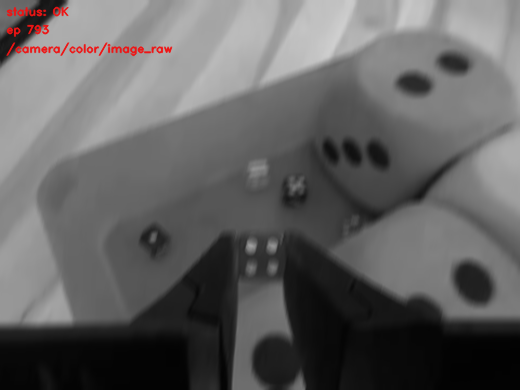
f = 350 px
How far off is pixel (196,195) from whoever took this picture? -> approximately 23.0 centimeters
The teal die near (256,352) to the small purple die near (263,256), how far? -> approximately 4.1 centimeters
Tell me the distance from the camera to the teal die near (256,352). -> approximately 11.9 centimeters
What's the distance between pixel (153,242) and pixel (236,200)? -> approximately 6.1 centimeters
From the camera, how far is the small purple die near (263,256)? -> approximately 10.0 centimeters
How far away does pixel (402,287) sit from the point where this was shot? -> approximately 13.7 centimeters
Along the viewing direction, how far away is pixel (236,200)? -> approximately 23.3 centimeters
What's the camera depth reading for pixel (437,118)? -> approximately 17.6 centimeters
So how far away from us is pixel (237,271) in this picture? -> approximately 9.4 centimeters
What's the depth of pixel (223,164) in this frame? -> approximately 23.9 centimeters
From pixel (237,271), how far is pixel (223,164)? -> approximately 15.2 centimeters
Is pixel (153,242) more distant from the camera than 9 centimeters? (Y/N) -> Y
